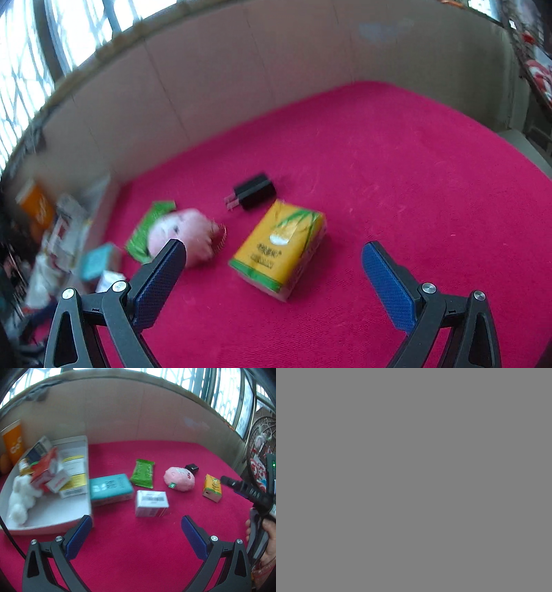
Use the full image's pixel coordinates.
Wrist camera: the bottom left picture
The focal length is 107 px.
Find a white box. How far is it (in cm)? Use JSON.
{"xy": [152, 503], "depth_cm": 15.8}
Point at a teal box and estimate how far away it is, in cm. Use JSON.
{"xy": [110, 489], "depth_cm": 17.1}
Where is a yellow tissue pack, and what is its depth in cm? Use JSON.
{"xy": [212, 487], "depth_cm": 21.5}
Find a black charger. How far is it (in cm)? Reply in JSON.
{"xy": [192, 468], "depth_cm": 27.5}
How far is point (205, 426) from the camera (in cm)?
48.5
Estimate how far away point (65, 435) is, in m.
0.28
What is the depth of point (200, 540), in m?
0.07
